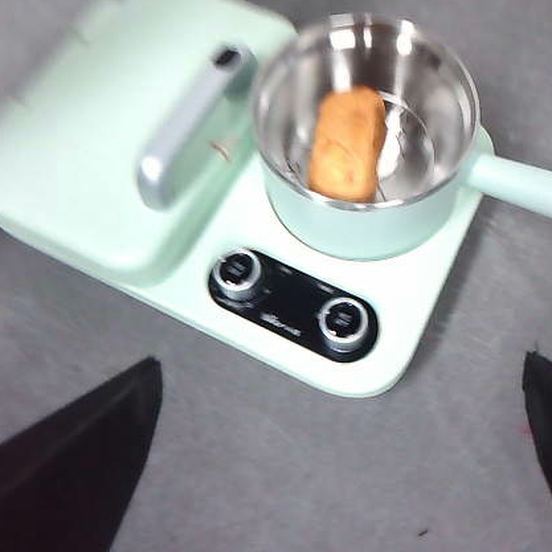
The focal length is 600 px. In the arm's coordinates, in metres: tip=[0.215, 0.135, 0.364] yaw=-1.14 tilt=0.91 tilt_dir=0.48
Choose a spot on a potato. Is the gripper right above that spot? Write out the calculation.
Potato: at (347, 144)
Where the gripper would land: (373, 528)
Offset right in the image ~ -0.009 m
Offset up in the image ~ 0.214 m
Image right, in the arm's axes = (cos(yaw), sin(yaw)) = (cos(-1.14), sin(-1.14)) = (0.418, -0.909)
Image up, in the arm's axes = (-sin(yaw), cos(yaw)) = (0.909, 0.418)
Move = offset right * image right + offset up * image up = -0.009 * (0.418, -0.909) + 0.214 * (0.909, 0.418) = (0.191, 0.098) m
Target = tip + move = (0.215, 0.135) + (0.191, 0.098) = (0.406, 0.233) m
Distance to move = sqrt(0.191**2 + 0.098**2) = 0.215 m
Lined up (within 0.02 m)? 0.215 >= 0.02, so no
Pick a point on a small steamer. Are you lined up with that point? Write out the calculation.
Small steamer: at (366, 227)
Where the gripper would land: (373, 528)
Offset right in the image ~ 0.001 m
Offset up in the image ~ 0.170 m
Image right, in the arm's axes = (cos(yaw), sin(yaw)) = (cos(-1.14), sin(-1.14)) = (0.418, -0.909)
Image up, in the arm's axes = (-sin(yaw), cos(yaw)) = (0.909, 0.418)
Move = offset right * image right + offset up * image up = 0.001 * (0.418, -0.909) + 0.170 * (0.909, 0.418) = (0.155, 0.070) m
Target = tip + move = (0.215, 0.135) + (0.155, 0.070) = (0.370, 0.205) m
Distance to move = sqrt(0.155**2 + 0.070**2) = 0.170 m
Lined up (within 0.02 m)? 0.170 >= 0.02, so no
